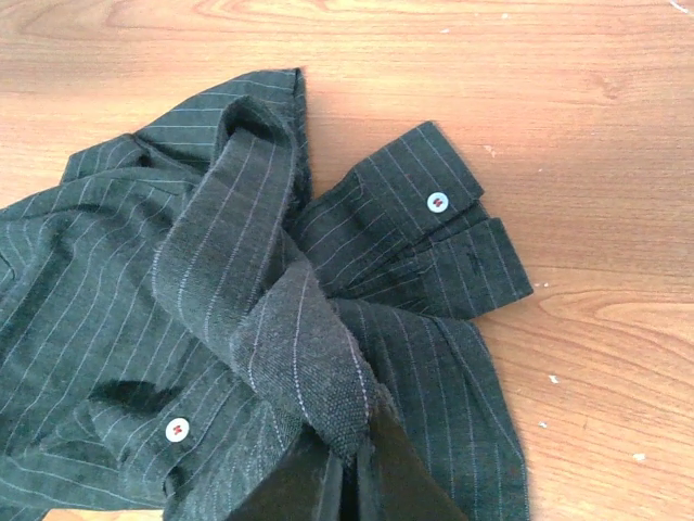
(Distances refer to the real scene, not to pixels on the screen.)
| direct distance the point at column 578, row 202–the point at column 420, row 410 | 13.7 centimetres |
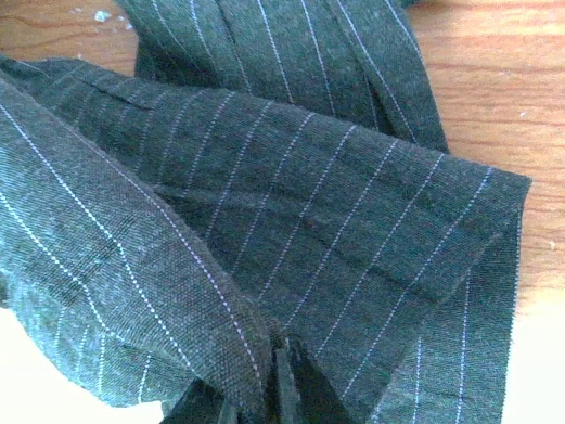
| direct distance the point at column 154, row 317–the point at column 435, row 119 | 9.5 centimetres |
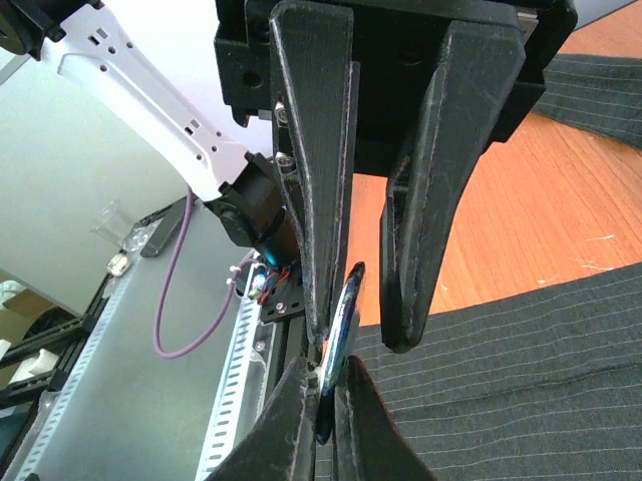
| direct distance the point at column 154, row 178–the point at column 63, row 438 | 53.9 centimetres |
